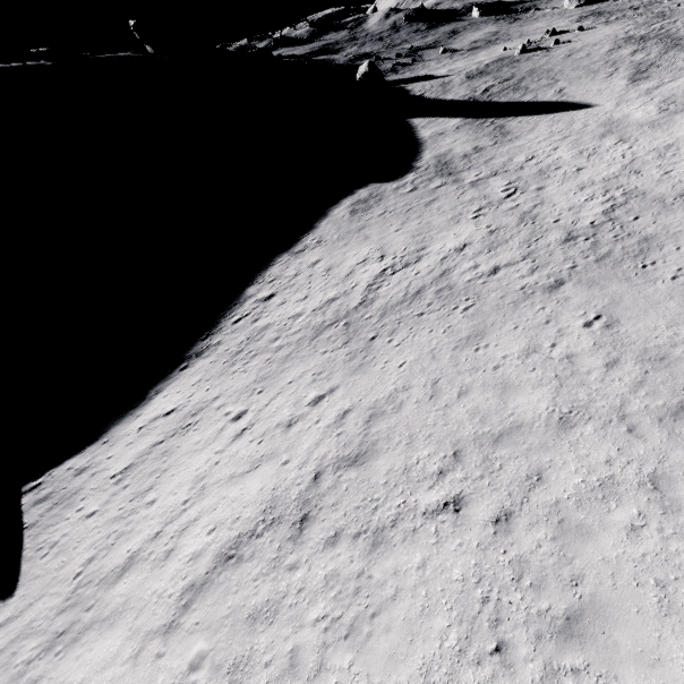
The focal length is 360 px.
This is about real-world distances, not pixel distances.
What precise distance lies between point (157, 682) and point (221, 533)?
3.24m

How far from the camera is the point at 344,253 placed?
22.5m

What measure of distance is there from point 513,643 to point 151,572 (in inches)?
376

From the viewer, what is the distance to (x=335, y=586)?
8503 mm

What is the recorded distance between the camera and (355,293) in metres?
18.6

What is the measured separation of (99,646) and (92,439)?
9.26 meters

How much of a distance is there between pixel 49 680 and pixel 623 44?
6291cm

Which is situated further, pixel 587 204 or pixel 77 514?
pixel 587 204

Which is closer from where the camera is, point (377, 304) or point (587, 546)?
point (587, 546)

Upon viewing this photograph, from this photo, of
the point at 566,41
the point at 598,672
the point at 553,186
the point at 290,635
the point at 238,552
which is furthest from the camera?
the point at 566,41

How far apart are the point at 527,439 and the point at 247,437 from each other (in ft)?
30.5

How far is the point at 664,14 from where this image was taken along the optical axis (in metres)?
47.2

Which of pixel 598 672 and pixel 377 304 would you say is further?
pixel 377 304

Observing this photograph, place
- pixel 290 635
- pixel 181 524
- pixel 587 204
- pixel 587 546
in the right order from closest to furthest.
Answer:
pixel 587 546
pixel 290 635
pixel 181 524
pixel 587 204

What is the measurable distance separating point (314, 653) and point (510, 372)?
895 centimetres

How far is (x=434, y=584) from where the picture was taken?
25.6ft

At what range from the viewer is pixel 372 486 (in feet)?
33.2

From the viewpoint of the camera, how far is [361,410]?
40.9 ft

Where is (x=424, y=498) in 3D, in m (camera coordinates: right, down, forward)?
(2.09, 3.99, 9.29)

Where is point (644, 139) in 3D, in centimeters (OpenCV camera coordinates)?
(1902, -1271, 2267)

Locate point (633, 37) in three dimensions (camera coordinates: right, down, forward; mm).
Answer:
(32471, -33888, 40060)

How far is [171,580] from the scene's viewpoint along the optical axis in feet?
33.2

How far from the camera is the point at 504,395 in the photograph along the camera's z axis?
1085 cm
